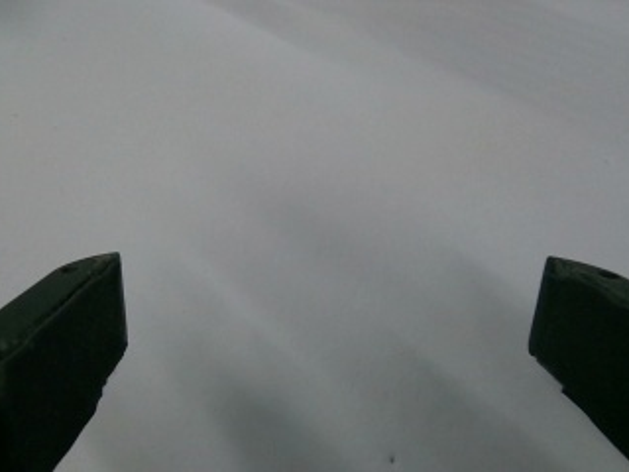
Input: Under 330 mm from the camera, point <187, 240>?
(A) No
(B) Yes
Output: (B) Yes
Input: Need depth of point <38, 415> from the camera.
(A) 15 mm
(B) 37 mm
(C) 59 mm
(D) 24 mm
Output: (C) 59 mm
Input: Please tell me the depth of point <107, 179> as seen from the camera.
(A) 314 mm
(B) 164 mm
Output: (B) 164 mm
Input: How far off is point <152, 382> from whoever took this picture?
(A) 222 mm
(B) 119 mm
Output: (B) 119 mm
